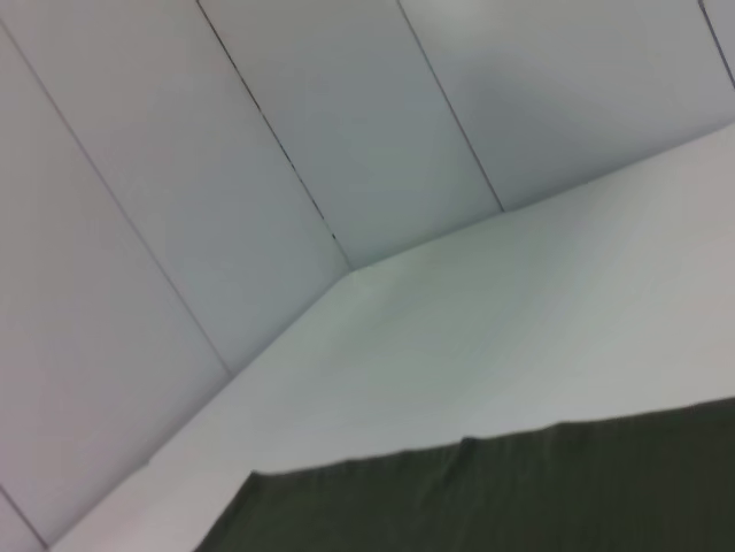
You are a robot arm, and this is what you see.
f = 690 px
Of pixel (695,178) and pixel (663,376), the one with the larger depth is pixel (695,178).
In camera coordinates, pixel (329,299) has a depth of 134.6 centimetres.
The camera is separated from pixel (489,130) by 114.3 centimetres.
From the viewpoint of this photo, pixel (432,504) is 51.5 centimetres away.
